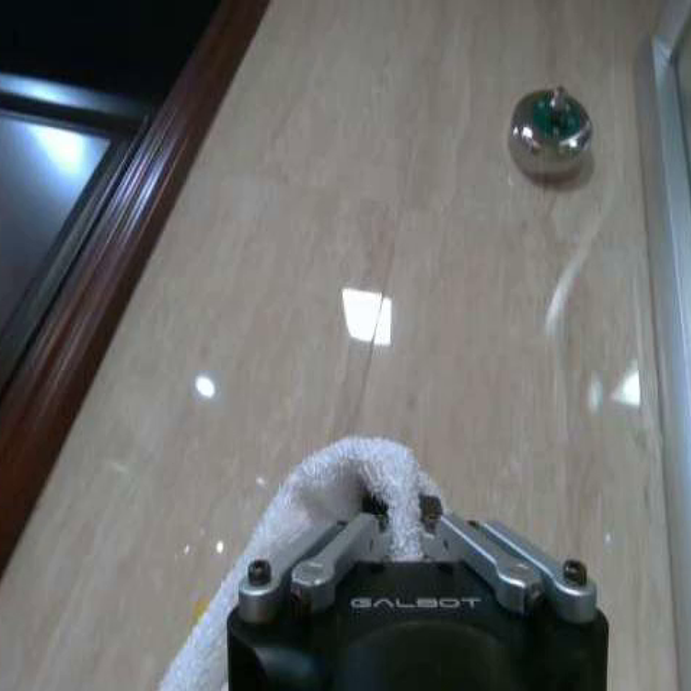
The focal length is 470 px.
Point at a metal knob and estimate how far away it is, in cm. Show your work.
Pixel: (550, 129)
Opposite edges: (509, 133), (591, 133)
Size in the image = 591 - 509 = 82 px
True size: about 8.8 cm
Depth = focal length * true size / size in the image = 470 * 8.8 / 82 = 50.4 cm
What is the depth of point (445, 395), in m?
0.420
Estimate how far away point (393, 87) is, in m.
0.590
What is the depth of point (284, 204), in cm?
51.8
